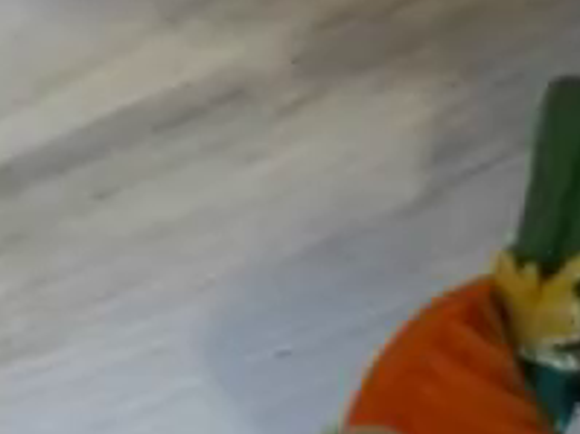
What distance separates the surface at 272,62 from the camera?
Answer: ~10.3 inches.
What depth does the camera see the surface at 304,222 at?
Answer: ~10.4 inches.
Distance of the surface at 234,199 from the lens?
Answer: ~10.4 inches.
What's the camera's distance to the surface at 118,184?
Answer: ~10.5 inches.
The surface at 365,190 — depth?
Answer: ~10.3 inches.
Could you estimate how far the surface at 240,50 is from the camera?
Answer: ~10.4 inches.
